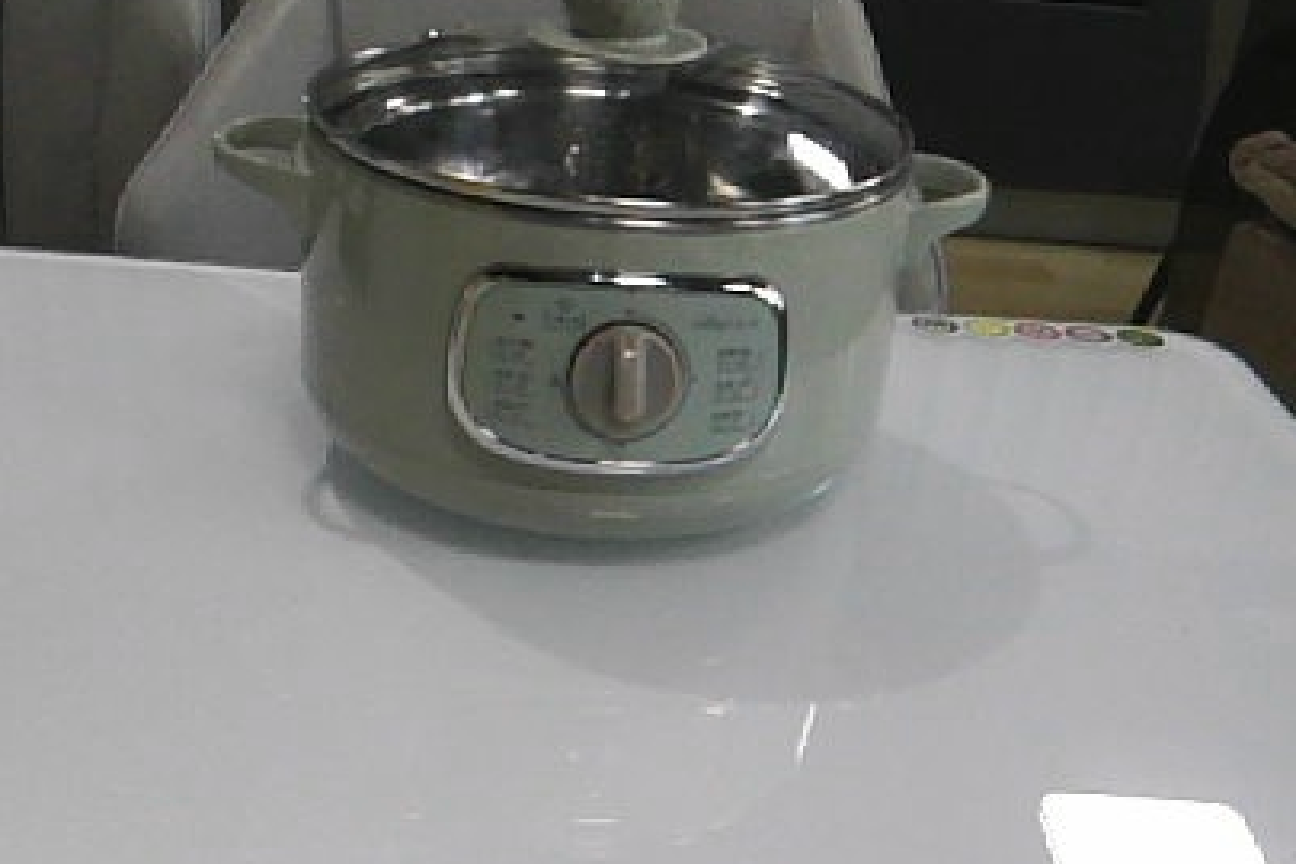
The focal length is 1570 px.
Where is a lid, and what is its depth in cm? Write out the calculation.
Location: (616, 116)
Edges: (312, 91), (856, 91)
Size in pixels = 856 - 312 = 544 px
Actual size ≈ 22.5 cm
Distance = focal length * actual size / size in pixels = 1570 * 22.5 / 544 = 64.9 cm
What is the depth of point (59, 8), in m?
1.38
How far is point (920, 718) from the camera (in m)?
0.54
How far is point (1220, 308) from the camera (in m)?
1.66
